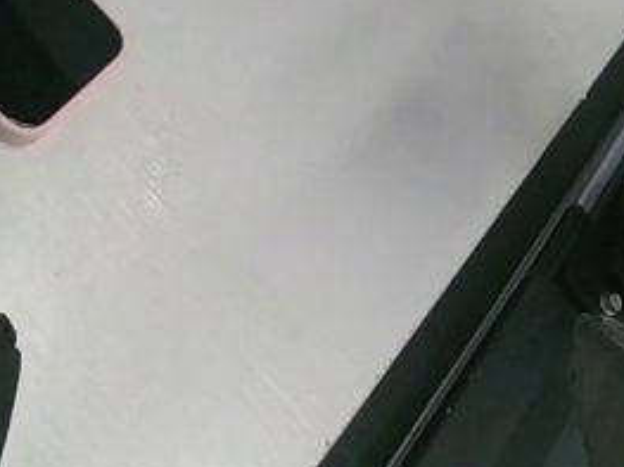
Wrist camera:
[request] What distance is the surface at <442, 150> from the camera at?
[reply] 509 mm
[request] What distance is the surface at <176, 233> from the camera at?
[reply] 394 mm
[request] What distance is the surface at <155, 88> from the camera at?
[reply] 409 mm
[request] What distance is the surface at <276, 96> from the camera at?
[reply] 450 mm
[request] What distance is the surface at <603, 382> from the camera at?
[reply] 136 mm
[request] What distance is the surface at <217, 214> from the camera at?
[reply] 409 mm
